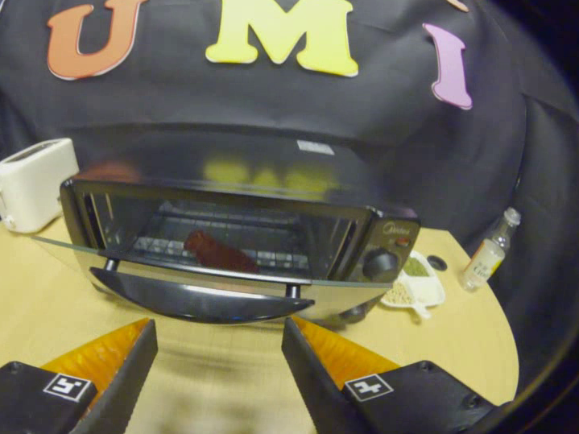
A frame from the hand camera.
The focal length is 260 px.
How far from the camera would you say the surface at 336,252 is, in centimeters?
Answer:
Around 25.0 centimeters.
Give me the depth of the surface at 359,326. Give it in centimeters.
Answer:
Around 32.2 centimeters.
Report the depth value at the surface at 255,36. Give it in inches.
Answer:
Around 17.9 inches.
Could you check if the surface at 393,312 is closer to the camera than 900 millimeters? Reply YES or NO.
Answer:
YES.
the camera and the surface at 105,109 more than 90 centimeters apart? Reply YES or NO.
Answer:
NO.
